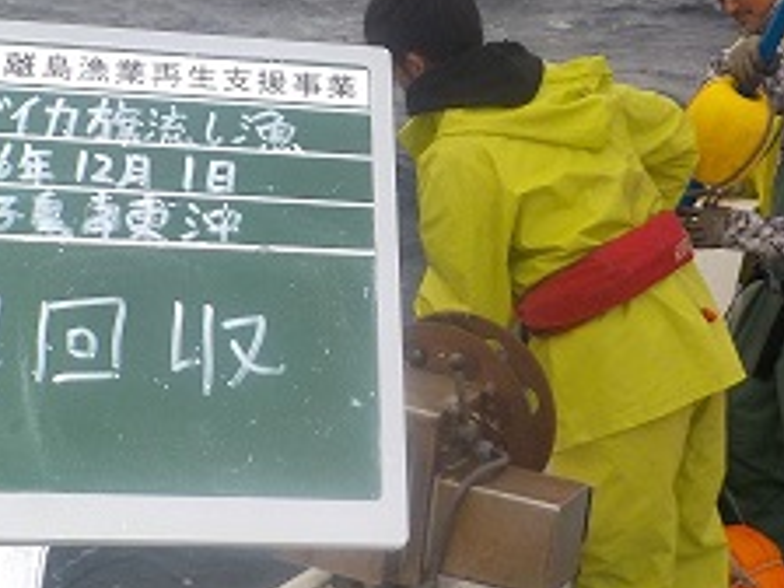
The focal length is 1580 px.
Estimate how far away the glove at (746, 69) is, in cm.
319.8
